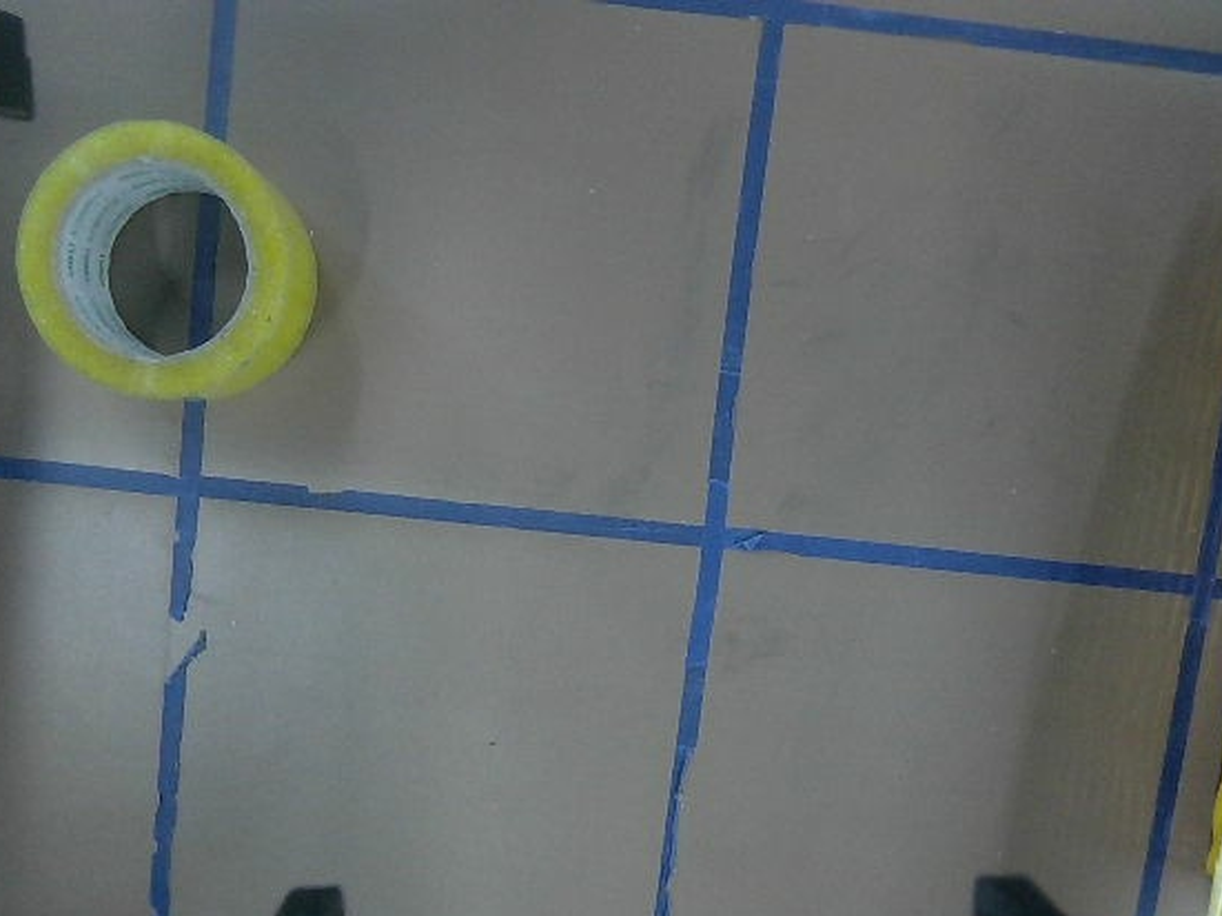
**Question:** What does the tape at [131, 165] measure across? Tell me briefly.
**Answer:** The real width of the tape at [131, 165] is roughly 0.12 m.

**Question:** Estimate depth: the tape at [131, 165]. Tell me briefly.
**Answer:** The estimated depth of the tape at [131, 165] from the camera is 0.42 m.

